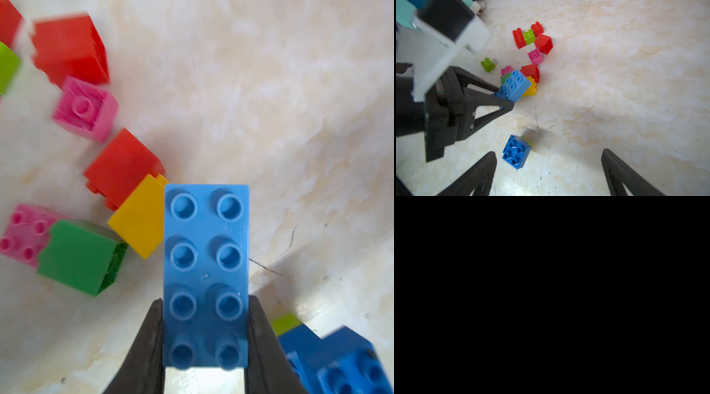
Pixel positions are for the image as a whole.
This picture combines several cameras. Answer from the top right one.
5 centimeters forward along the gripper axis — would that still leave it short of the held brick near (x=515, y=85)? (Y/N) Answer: Y
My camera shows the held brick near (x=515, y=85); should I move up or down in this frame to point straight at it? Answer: up
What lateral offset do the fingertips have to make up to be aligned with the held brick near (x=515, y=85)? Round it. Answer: left 6 centimeters
